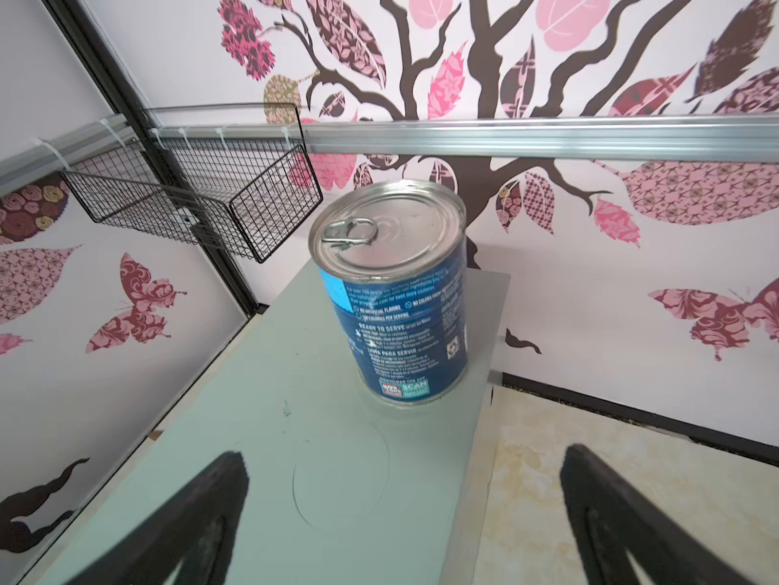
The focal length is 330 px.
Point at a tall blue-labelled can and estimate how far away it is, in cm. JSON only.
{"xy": [396, 300], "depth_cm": 15.6}
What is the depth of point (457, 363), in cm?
21.1
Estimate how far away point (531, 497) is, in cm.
47.0
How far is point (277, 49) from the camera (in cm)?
42.5
